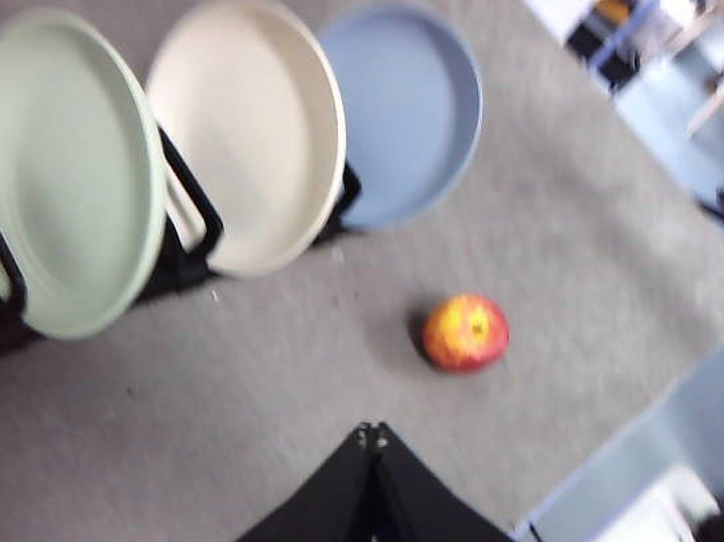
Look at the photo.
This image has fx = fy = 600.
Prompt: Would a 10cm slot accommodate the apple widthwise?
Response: Yes.

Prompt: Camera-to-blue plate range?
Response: As far as I can tell, the blue plate is 54.4cm from the camera.

